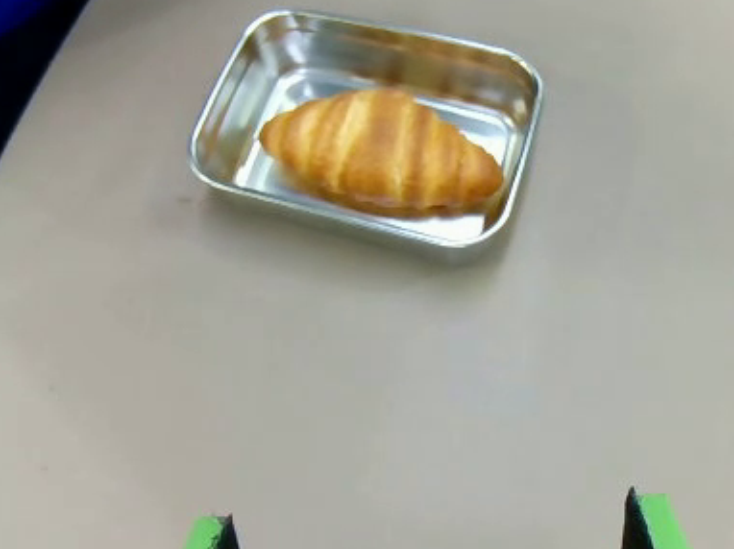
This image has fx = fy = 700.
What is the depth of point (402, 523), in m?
0.370
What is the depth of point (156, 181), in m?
0.434
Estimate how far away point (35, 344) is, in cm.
40.8
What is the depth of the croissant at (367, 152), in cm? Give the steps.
True size ≈ 13.0 cm
Opposite edges: (269, 152), (487, 152)
Apparent size = 487 − 269 = 218 px
Depth = focal length × true size / apparent size = 700 × 13.0 / 218 = 41.7 cm
